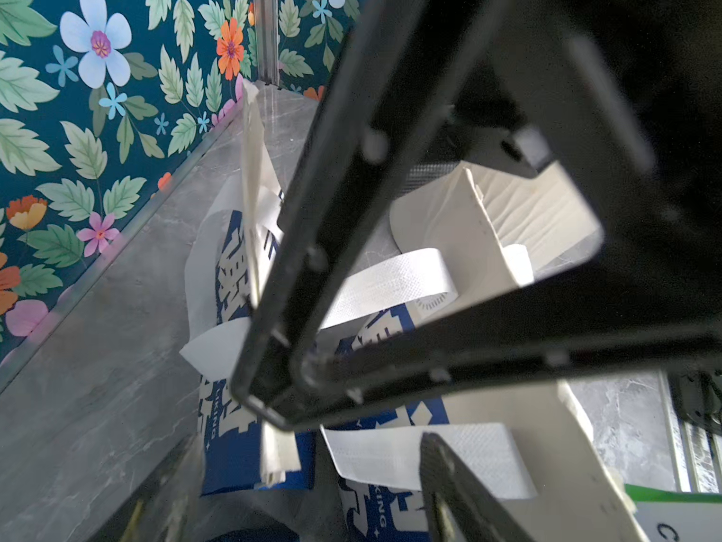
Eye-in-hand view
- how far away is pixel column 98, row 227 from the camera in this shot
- 38.1 centimeters, roughly.
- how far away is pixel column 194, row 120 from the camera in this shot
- 49.1 centimeters, roughly.
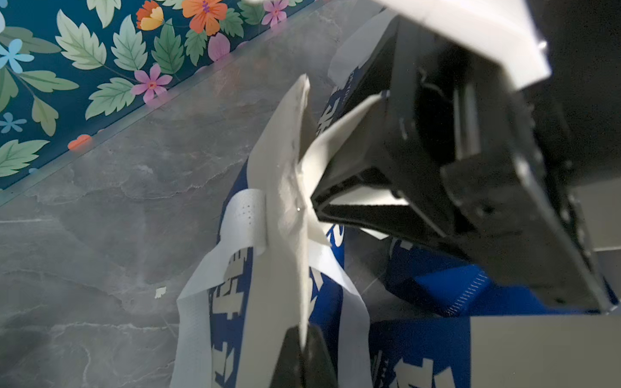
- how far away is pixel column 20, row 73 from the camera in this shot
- 33.0 centimeters, roughly.
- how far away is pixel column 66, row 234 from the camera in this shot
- 36.4 centimeters, roughly.
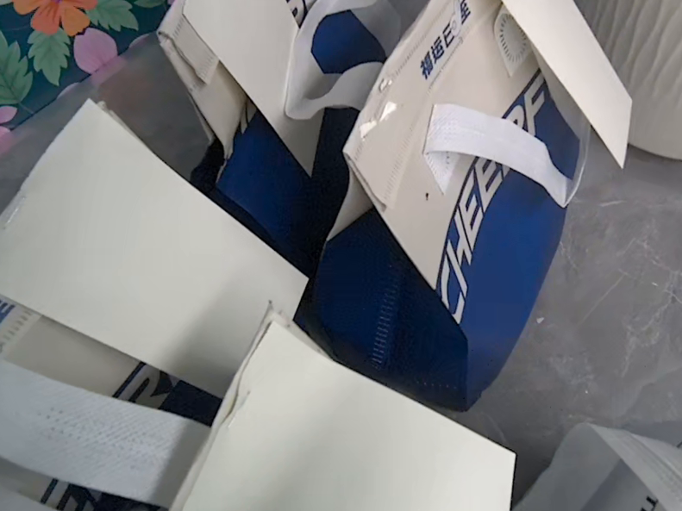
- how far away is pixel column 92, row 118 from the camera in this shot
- 25.1 centimeters, roughly.
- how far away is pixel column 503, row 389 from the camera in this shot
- 43.0 centimeters, roughly.
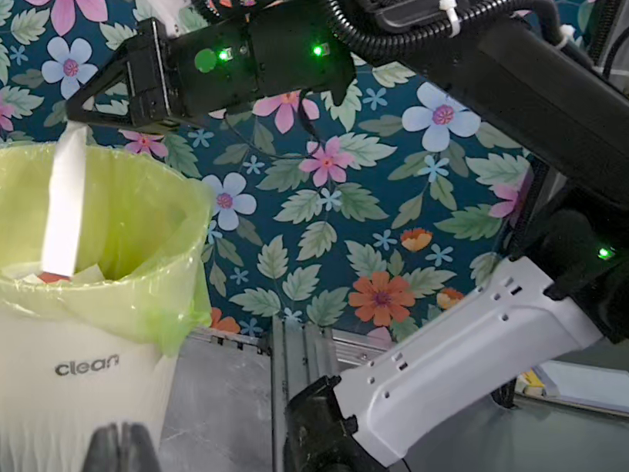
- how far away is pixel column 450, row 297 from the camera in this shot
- 87.6 centimeters, roughly.
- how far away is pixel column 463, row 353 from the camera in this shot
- 47.8 centimeters, roughly.
